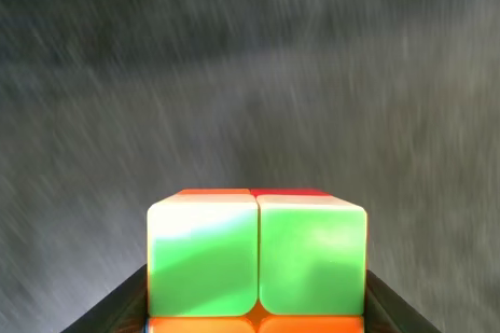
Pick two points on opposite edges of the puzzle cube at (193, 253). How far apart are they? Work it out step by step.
Actual size: about 2.5 cm
Edges: (148, 253), (258, 253)
Apparent size = 258 - 148 = 110 px
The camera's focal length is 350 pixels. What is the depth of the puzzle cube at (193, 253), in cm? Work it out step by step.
Distance = focal length * actual size / apparent size = 350 * 2.5 / 110 = 8.0 cm
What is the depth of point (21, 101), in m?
0.205
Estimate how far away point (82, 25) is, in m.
0.214
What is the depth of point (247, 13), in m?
0.221
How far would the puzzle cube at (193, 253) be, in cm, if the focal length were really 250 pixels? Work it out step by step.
Distance = focal length * actual size / apparent size = 250 * 2.5 / 110 = 5.7 cm
